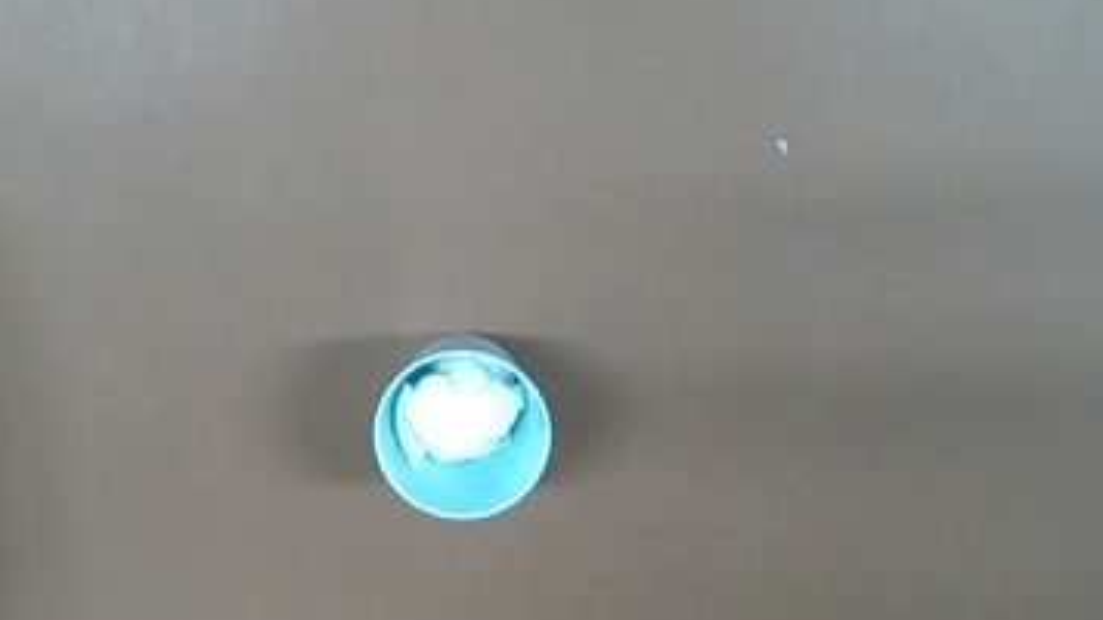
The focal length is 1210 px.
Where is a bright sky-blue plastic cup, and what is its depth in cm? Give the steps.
Position in the image: (457, 491)
Endpoints: (401, 370), (526, 495)
Span in pixels = √((526 − 401)² + (495 − 370)²) = 177 px
Physical span ≈ 8.2 cm
Depth = focal length × physical span ÷ span in pixels = 1210 × 8.2 ÷ 177 = 56.1 cm
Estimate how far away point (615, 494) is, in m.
0.614
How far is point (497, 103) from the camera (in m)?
0.573
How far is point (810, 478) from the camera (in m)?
0.607
